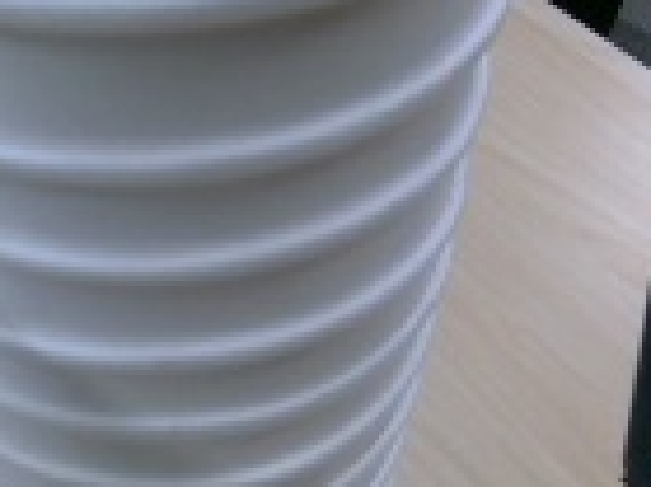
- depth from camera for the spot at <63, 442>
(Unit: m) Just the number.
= 0.132
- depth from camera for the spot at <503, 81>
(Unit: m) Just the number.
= 0.541
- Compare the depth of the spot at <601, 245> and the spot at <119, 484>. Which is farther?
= spot at <601, 245>
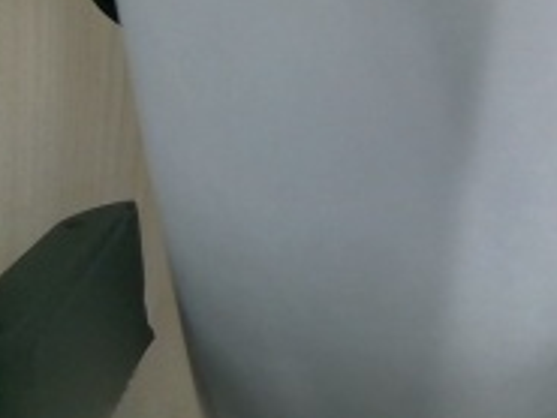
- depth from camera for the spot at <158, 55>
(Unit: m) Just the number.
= 0.063
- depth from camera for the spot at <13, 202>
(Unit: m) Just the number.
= 0.222
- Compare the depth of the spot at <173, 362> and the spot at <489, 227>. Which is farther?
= spot at <173, 362>
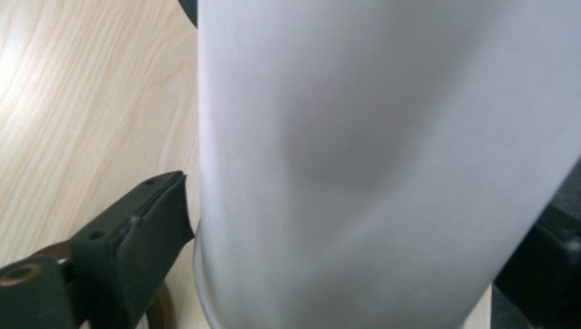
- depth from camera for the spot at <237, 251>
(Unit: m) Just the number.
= 0.065
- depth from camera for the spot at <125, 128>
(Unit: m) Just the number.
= 0.211
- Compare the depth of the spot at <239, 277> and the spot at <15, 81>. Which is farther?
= spot at <15, 81>
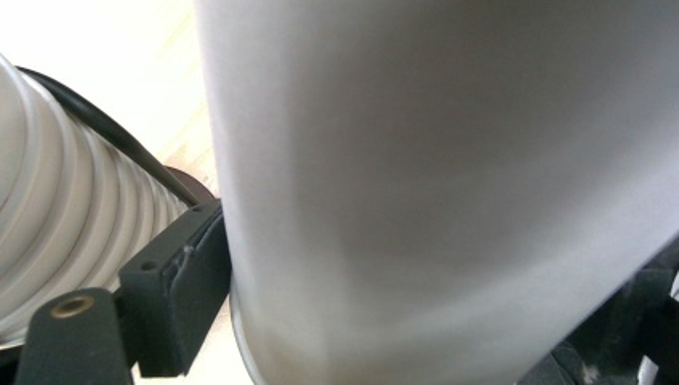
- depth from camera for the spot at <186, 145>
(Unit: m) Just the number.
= 0.253
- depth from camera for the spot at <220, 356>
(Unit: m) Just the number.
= 0.216
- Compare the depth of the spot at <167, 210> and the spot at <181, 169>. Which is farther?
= spot at <181, 169>
